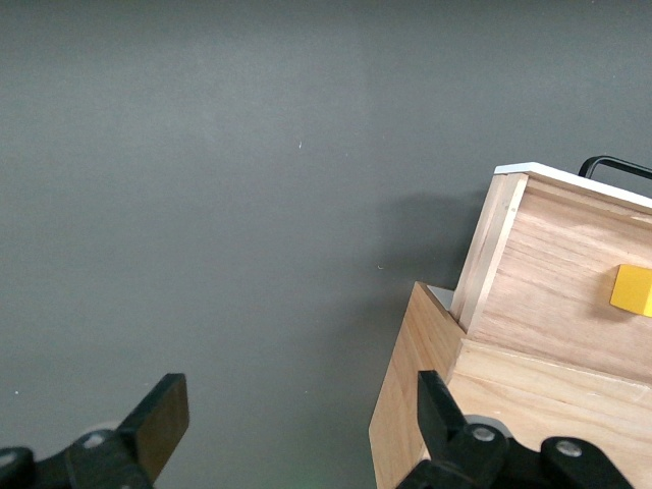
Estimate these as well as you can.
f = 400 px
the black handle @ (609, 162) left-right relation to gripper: Right
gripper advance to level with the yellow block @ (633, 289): 25.8 centimetres
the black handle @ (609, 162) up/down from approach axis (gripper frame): 13.0 centimetres up
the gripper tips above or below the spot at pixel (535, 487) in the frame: Above
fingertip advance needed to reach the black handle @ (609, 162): 25.1 centimetres
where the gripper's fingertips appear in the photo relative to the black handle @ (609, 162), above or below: Below
